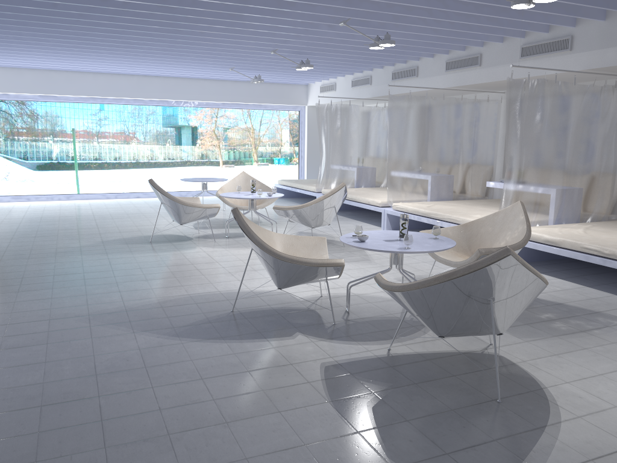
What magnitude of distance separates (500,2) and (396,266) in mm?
2712

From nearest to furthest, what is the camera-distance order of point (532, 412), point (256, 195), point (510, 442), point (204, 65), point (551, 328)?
point (510, 442)
point (532, 412)
point (551, 328)
point (256, 195)
point (204, 65)

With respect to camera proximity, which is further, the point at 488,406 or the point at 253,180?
the point at 253,180

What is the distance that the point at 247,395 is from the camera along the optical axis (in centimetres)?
261

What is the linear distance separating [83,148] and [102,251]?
23.0 feet

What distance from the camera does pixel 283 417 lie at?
2.41 m

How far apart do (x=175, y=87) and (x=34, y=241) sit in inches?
215

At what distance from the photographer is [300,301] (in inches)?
163

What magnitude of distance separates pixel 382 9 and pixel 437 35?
4.51 ft

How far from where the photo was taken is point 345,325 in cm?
362

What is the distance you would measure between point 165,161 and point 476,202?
26.0 ft

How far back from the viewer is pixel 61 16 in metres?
5.56

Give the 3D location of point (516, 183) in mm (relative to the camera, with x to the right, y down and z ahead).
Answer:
(2103, -484, 5397)

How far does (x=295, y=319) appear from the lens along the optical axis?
12.2ft

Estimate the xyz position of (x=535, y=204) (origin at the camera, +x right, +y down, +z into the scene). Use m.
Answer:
(2.36, -0.28, 5.56)

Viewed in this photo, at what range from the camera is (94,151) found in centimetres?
1207

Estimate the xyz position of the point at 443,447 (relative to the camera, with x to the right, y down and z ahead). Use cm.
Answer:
(55, 88, 219)

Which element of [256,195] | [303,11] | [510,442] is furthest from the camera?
[256,195]

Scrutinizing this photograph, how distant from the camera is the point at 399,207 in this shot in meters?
7.16

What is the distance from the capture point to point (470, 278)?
2.55m

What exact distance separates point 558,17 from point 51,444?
587 centimetres

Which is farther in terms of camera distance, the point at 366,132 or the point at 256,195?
the point at 366,132
